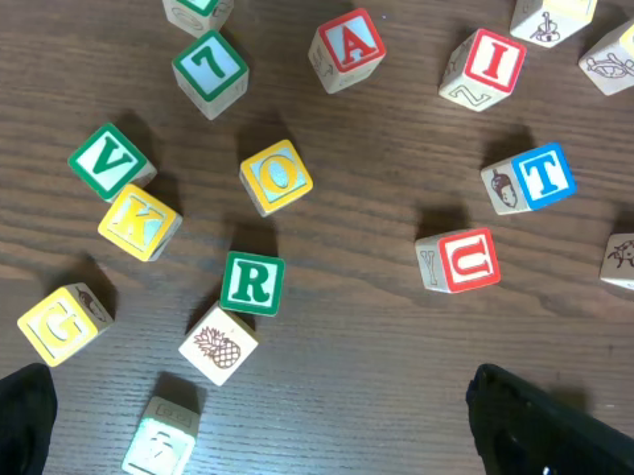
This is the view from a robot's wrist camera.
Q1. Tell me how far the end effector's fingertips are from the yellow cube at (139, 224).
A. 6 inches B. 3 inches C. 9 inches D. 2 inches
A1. A. 6 inches

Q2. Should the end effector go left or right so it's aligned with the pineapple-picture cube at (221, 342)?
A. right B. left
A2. B. left

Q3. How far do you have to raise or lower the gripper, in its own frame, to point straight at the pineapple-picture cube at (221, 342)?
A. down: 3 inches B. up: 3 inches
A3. A. down: 3 inches

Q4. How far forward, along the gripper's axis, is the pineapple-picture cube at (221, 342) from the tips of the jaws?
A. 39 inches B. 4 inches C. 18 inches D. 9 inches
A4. B. 4 inches

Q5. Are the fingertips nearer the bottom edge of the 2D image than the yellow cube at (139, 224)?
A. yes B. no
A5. A. yes

